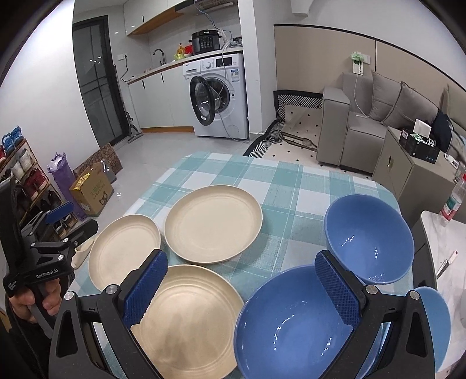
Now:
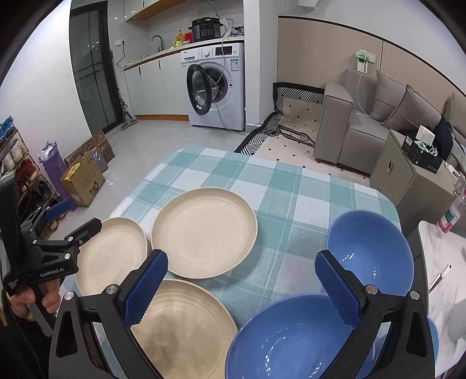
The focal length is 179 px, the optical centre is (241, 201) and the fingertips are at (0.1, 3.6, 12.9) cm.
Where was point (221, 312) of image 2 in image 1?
[231, 293]
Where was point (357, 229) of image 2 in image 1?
[355, 212]
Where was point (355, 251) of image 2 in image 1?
[355, 234]
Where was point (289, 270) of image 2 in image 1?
[294, 254]
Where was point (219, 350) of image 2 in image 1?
[229, 332]
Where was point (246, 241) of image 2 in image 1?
[253, 230]
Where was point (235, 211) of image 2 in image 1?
[241, 204]
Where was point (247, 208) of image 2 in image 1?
[252, 201]
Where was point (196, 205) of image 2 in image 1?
[205, 202]
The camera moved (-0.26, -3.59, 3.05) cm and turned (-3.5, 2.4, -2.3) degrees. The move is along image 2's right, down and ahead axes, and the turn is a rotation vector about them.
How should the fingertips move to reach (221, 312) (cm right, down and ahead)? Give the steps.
Match in image 1: (231, 293)
Lens distortion: too large to triangulate
Depth by eye ≈ 21.3 cm
Right of the camera ≈ -2.7 cm
Down from the camera ≈ 15.2 cm
Offset = (right, down, depth) − fingertips = (-2.7, 15.2, 21.3) − (0.1, 3.6, 12.9) = (-2.8, 11.6, 8.4) cm
If I closed now, would that point be between the fingertips? no
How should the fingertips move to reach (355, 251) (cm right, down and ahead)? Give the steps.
Match in image 1: (355, 234)
Lens distortion: too large to triangulate
Depth by eye ≈ 26.0 cm
Right of the camera ≈ 20.1 cm
Down from the camera ≈ 8.7 cm
Offset = (right, down, depth) − fingertips = (20.1, 8.7, 26.0) − (0.1, 3.6, 12.9) = (20.0, 5.1, 13.1) cm
If I closed now, would that point be between the fingertips? no
